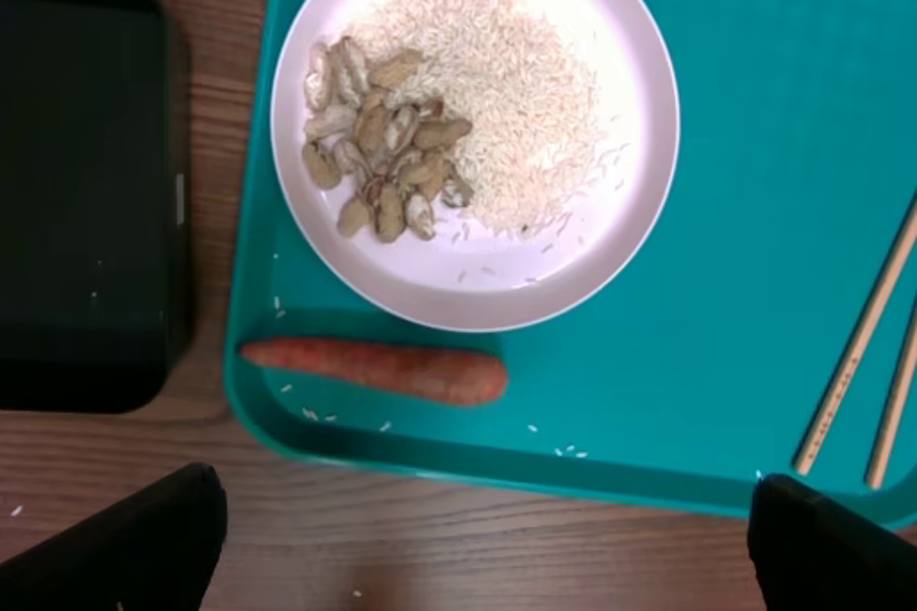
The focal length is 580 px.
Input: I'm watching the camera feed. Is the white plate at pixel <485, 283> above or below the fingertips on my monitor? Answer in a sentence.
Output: The white plate at pixel <485, 283> appears above the fingertips in the photo.
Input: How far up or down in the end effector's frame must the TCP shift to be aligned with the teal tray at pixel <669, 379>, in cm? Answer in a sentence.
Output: For the arm to point straight at the teal tray at pixel <669, 379>, its up/down shift in gripper coordinates is 11.1cm down.
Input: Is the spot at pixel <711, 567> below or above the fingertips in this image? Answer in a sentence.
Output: The spot at pixel <711, 567> appears below the fingertips in the image.
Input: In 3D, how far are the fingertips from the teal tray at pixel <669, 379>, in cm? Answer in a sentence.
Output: The teal tray at pixel <669, 379> lies roughly 24.5cm from the fingertips.
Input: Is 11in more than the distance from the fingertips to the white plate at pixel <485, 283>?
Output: yes
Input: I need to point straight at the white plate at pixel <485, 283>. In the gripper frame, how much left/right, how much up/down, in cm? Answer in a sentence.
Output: The sideways and vertical offset from the gripper's axis to the white plate at pixel <485, 283> is 0.2cm left and 5.4cm down.
